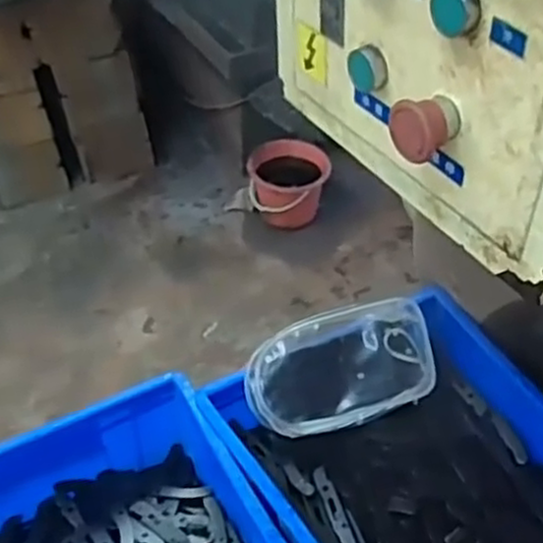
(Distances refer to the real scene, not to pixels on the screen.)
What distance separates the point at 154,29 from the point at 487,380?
1.709m

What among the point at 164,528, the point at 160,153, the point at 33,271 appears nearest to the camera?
the point at 164,528

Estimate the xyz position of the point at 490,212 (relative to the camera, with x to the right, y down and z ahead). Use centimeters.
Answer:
(13.9, -3.7, 45.8)

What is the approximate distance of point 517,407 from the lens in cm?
74.0

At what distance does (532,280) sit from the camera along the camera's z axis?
44.3cm

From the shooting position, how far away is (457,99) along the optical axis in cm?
44.1

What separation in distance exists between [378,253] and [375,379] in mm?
1031

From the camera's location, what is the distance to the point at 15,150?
2091mm

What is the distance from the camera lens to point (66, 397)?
5.521 feet

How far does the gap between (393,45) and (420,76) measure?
0.030 meters

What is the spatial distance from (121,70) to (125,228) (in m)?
0.412

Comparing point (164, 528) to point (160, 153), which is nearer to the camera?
point (164, 528)

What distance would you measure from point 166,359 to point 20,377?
0.323 m

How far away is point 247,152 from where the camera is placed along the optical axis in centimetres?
211.5

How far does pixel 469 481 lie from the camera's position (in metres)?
0.718

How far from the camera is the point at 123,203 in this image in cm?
218.1

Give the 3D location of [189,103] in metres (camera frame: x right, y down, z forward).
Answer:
(-0.238, -0.495, 2.284)

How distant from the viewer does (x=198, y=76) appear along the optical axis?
221.3 cm

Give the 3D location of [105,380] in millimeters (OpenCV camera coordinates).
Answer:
(-376, 254, 1725)

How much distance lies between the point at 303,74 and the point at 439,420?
1.315ft

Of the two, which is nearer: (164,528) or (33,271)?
(164,528)

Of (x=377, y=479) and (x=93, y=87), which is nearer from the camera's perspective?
(x=377, y=479)

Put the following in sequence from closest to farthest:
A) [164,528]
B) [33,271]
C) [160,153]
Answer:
[164,528] < [33,271] < [160,153]
